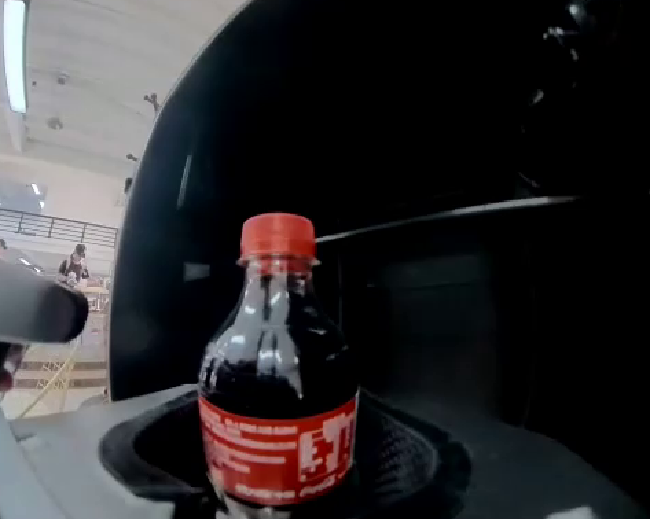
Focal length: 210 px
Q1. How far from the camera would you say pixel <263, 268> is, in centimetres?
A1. About 6.9 cm

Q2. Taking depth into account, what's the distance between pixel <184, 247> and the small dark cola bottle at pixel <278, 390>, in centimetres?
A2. About 15.1 cm

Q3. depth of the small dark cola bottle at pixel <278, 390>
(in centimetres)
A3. About 4.8 cm

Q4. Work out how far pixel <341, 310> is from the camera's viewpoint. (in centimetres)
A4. About 34.4 cm

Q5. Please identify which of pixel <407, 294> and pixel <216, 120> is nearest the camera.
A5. Pixel <216, 120>

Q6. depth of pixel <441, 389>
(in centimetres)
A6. About 24.5 cm

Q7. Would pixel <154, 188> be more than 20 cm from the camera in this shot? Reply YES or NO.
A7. NO

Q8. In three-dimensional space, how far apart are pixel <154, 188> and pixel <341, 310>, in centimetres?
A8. About 30.6 cm

